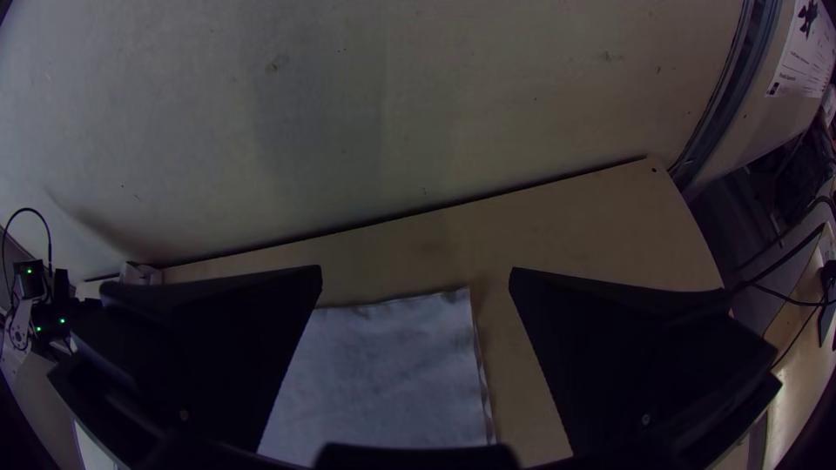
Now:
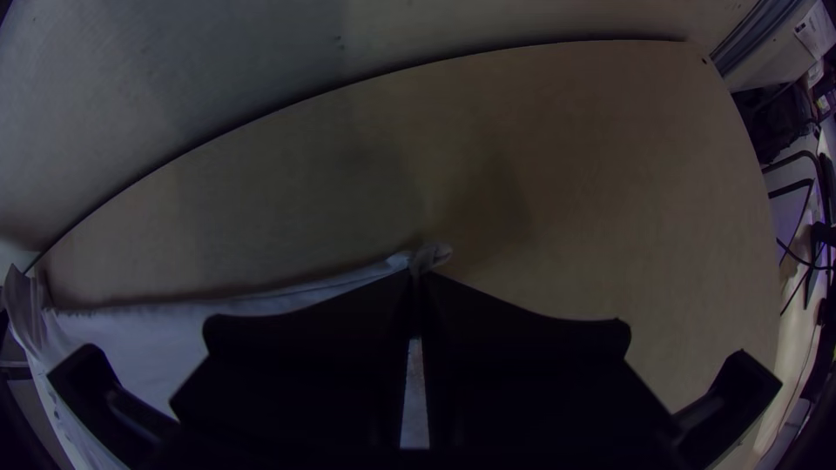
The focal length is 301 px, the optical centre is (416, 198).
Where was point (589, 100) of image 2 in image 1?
[548, 218]
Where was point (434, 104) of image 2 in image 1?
[469, 224]
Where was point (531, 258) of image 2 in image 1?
[509, 293]
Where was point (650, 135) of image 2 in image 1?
[587, 232]
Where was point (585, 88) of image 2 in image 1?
[547, 211]
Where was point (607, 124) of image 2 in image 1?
[558, 229]
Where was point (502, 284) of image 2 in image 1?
[494, 303]
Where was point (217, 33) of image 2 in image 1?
[370, 181]
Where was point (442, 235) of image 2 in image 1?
[468, 281]
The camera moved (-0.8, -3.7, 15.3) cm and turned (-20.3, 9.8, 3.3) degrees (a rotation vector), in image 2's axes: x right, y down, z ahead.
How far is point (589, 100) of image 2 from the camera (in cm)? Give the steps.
Same point in image 1: (548, 218)
Lens distortion: too large to triangulate
Estimated depth ≈ 13.0 cm
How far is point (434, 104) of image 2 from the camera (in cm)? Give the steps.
Same point in image 1: (469, 224)
Lens distortion: small
With the camera's turn undone = (469, 224) rotated by (20.3, -9.8, -3.3) degrees = (416, 114)
Disparity in x = 416 - 434 = -18 px
Pixels from centre = 416 - 416 = 0 px
Depth = (focal length * move right - pixels from centre * move ahead) / disparity = (301 * (-0.8) - 0 * 15.3) / (-18) = (-240.8 - 0) / (-18) = -240.8 / (-18) = 13.4 cm
